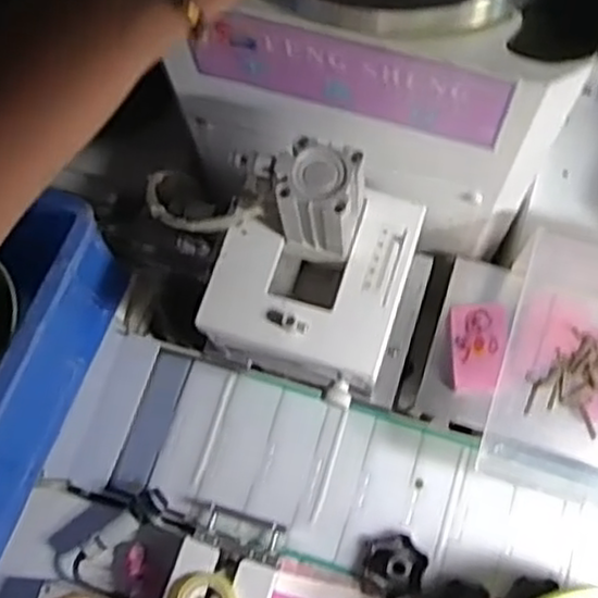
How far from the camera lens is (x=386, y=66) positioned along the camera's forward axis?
0.437 metres

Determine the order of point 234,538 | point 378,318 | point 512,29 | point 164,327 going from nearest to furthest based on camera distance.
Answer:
point 512,29
point 378,318
point 234,538
point 164,327

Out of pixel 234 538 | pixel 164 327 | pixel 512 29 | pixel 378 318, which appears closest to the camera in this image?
pixel 512 29

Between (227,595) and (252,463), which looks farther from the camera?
(252,463)

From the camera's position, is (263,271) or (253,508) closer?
(263,271)

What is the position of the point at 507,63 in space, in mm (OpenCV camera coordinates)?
(112, -127, 411)

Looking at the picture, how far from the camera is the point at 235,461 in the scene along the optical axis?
0.596 metres

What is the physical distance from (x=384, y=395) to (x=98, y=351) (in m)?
0.235

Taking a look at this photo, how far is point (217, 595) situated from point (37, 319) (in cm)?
22.7

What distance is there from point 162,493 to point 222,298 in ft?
0.554

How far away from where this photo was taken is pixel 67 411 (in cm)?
61.9

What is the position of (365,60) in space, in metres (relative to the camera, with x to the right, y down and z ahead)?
(0.038, -0.136, 0.438)

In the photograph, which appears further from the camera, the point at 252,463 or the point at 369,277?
the point at 252,463

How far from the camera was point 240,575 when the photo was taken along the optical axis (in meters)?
0.541

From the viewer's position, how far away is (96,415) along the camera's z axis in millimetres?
629

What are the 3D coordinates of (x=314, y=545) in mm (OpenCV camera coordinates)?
(12, 184, 578)

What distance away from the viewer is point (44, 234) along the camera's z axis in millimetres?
526

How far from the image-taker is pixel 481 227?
0.591m

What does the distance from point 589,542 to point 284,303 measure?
0.291 metres

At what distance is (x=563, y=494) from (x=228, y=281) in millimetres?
296

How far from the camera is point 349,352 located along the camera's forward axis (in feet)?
1.689

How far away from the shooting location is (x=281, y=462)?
1.946 ft

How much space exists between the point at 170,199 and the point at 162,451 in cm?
20.5
